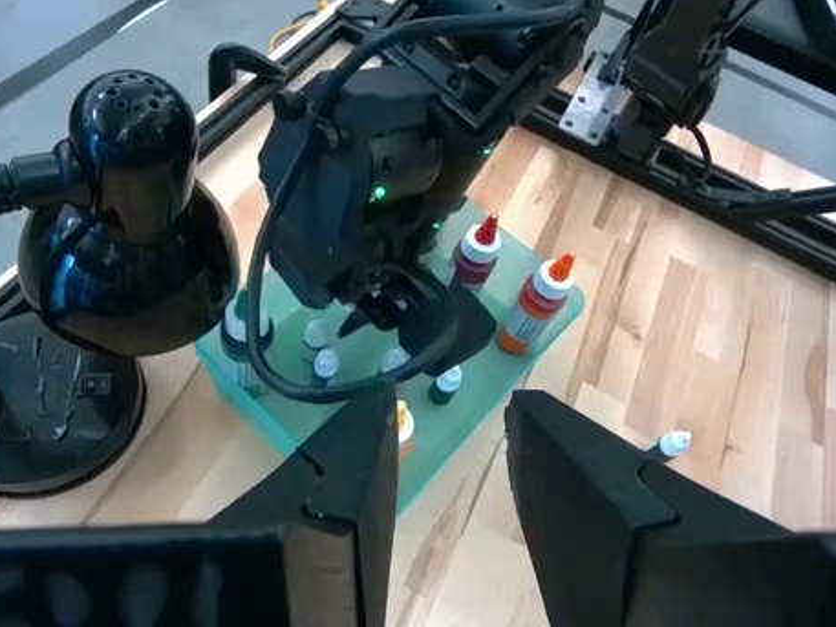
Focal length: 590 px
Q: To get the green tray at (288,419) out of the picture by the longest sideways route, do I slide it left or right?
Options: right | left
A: right
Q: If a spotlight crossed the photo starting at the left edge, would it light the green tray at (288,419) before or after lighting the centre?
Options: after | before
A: before
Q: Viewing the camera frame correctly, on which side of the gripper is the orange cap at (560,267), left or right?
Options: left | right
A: right
